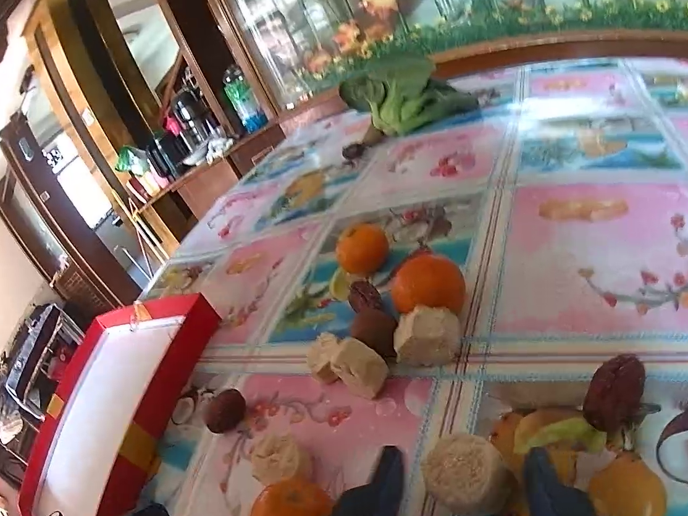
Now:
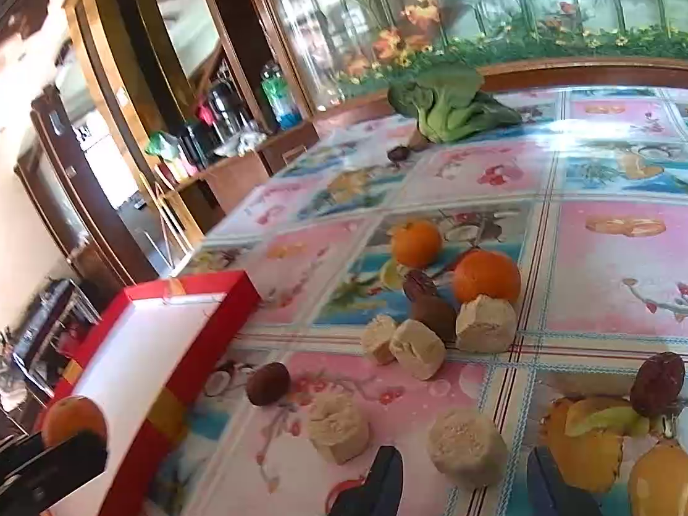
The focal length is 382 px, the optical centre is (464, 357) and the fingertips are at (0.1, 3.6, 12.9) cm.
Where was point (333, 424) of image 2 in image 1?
[274, 464]
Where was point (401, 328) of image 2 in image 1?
[340, 348]
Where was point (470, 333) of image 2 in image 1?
[411, 347]
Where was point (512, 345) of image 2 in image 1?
[459, 355]
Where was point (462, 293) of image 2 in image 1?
[401, 304]
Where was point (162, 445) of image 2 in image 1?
[137, 478]
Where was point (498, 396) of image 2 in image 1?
[443, 413]
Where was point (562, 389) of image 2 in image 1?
[511, 401]
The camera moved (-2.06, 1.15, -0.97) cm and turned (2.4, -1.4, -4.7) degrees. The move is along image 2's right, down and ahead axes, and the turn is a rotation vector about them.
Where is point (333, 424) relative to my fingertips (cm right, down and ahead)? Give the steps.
Same point in image 1: (274, 464)
Lens distortion: too large to triangulate
Estimated depth ≈ 15.0 cm
Right of the camera ≈ -5.4 cm
Down from the camera ≈ 2.8 cm
Offset = (right, down, depth) - fingertips = (-5.4, 2.8, 15.0) - (0.1, 3.6, 12.9) = (-5.5, -0.8, 2.1) cm
Between the fingers? no
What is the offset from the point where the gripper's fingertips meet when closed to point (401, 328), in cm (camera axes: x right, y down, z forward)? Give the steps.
Same point in image 1: (340, 348)
Lens distortion: too large to triangulate
Estimated depth ≈ 16.4 cm
Right of the camera = (x - centre x) · depth / focal length = (401 - 464) · 16.4 / 382 = -2.7 cm
Down from the camera = (y - centre y) · depth / focal length = (328 - 357) · 16.4 / 382 = -1.2 cm
Offset = (right, down, depth) - fingertips = (-2.7, -1.2, 16.4) - (0.1, 3.6, 12.9) = (-2.8, -4.8, 3.5) cm
Between the fingers? no
